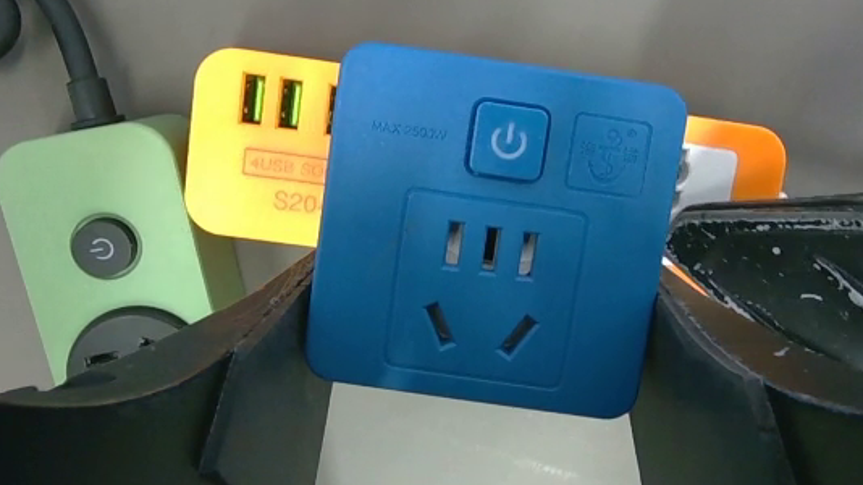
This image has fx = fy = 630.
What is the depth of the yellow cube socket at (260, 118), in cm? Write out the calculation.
True size ≈ 4.9 cm
Endpoints: (246, 239), (269, 52)
Size in the image = √((269 − 246)² + (239 − 52)²) = 188 px
Distance = focal length × true size ÷ size in the image = 630 × 4.9 ÷ 188 = 16.4 cm
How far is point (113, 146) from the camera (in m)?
0.16
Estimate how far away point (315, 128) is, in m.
0.16
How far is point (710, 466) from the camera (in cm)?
8.5
